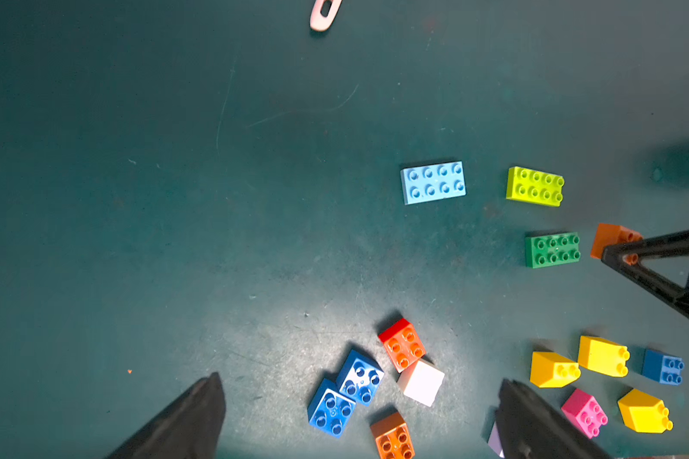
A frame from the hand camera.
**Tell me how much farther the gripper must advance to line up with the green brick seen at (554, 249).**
208 millimeters along the approach axis.

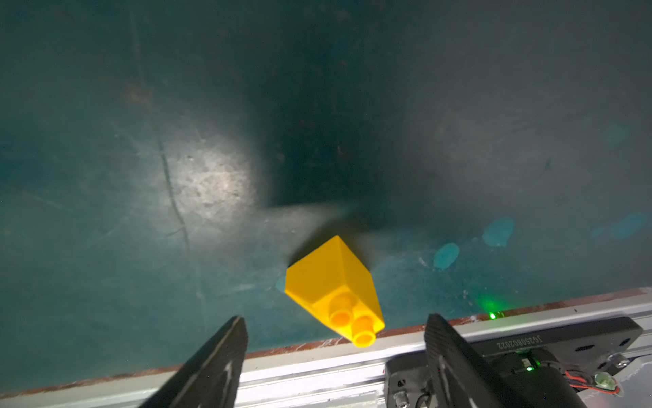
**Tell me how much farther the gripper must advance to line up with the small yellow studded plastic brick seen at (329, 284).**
6 millimeters along the approach axis.

